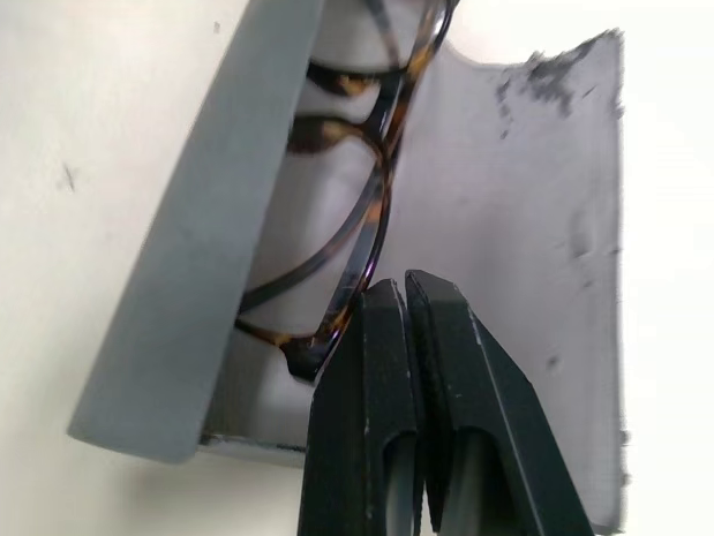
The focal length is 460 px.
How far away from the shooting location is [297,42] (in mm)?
95

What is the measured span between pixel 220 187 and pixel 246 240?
0.012m

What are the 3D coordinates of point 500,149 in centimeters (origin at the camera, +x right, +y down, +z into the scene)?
(4.7, -3.9, 14.9)

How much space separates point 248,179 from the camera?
85mm

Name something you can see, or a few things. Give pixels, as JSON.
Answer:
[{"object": "glasses", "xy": [362, 198]}]

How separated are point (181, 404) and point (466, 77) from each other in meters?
0.141

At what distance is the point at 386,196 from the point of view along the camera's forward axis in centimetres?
12.5

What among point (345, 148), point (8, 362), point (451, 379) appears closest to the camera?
point (451, 379)

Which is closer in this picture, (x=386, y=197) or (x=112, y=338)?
(x=112, y=338)

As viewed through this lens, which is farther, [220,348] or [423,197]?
[423,197]

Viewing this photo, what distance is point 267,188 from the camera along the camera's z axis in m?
0.084

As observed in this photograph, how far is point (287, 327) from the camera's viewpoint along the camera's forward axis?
10.2cm

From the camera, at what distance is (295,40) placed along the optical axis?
95 mm

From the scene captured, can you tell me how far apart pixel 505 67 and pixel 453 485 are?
160mm

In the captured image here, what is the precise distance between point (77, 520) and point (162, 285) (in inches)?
1.92

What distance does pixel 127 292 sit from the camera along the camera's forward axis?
0.083 meters

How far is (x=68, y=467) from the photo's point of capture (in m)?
0.085

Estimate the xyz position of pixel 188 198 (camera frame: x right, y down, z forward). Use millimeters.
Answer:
(-32, -13, 85)
